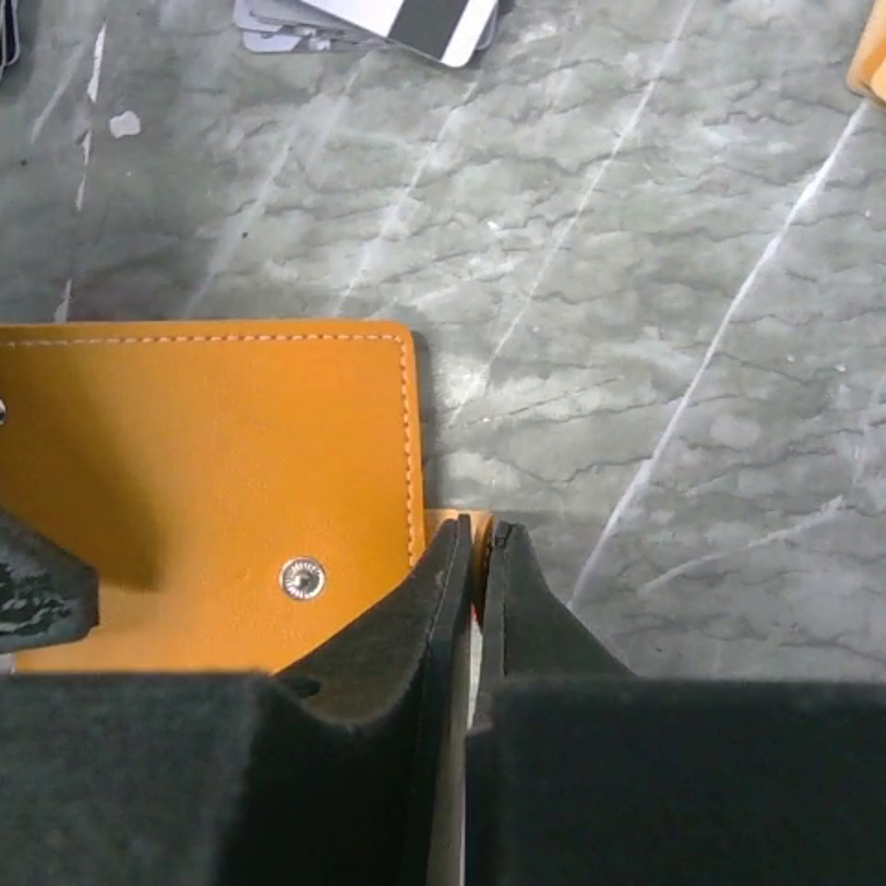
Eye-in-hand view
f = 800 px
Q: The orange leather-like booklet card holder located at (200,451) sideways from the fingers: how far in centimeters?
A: Left 5.7 cm.
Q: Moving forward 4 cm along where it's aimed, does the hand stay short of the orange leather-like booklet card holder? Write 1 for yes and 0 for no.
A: 0
